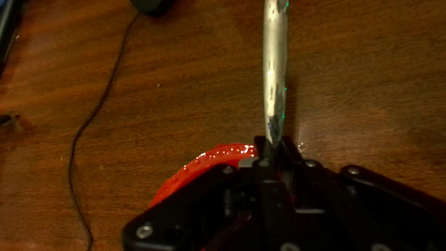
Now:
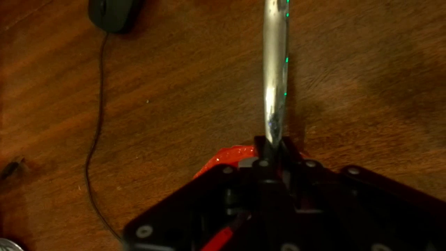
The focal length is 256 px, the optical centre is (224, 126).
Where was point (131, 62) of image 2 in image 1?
[154, 44]
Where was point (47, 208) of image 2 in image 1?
[22, 171]
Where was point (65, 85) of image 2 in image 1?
[84, 53]
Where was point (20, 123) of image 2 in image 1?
[28, 80]
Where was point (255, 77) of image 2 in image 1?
hidden
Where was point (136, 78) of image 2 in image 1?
[154, 60]
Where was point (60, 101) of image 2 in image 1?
[74, 68]
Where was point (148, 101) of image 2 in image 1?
[159, 85]
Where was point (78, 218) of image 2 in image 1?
[49, 189]
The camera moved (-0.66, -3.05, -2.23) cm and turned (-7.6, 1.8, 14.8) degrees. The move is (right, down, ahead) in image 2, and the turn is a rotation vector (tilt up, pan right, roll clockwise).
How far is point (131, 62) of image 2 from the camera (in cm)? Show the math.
In image 1: (154, 44)
Lens distortion: small
Corrected for the turn = (154, 44) rotated by (7.6, -1.8, -14.8) degrees = (117, 27)
Shift in y = 27 − 62 = -35 px
Pixels from centre = 27 − 126 = -99 px
Depth = (focal length × move down − pixels from centre × move ahead) ÷ shift = (256 × (-3.05) − (-99) × (-2.23)) ÷ (-35) = (-780.8 − 220.77) ÷ (-35) = -1001.57 ÷ (-35) = 28.6 cm
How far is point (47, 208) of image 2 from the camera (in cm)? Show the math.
In image 1: (22, 171)
Lens distortion: small
Corrected for the turn = (22, 171) rotated by (7.6, -1.8, -14.8) degrees = (29, 188)
Shift in y = 188 − 208 = -20 px
Pixels from centre = 188 − 126 = 62 px
Depth = (focal length × move down − pixels from centre × move ahead) ÷ shift = (256 × (-3.05) − 62 × (-2.23)) ÷ (-20) = (-780.8 − (-138.26)) ÷ (-20) = -642.54 ÷ (-20) = 32.1 cm
